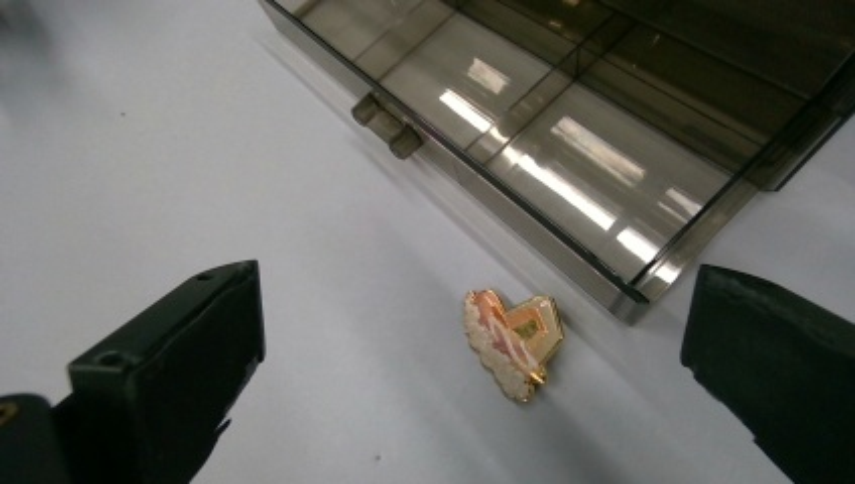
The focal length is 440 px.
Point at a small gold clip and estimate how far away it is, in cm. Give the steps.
Pixel: (515, 335)
Opposite edges: (514, 309), (514, 398)
Size in pixels = 398 - 309 = 89 px
True size ≈ 2.8 cm
Depth = focal length * true size / size in pixels = 440 * 2.8 / 89 = 13.8 cm
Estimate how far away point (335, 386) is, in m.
0.15
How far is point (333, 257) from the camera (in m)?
0.17
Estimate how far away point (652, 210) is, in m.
0.15
